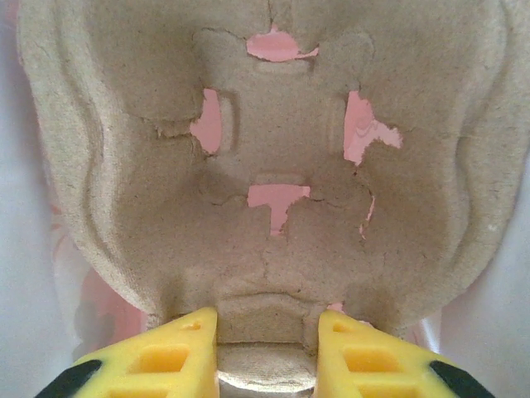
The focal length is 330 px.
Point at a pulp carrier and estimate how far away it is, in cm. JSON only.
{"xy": [273, 157], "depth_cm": 8.9}
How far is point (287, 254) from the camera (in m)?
0.085
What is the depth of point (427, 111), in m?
0.071
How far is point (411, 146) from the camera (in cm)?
7.5
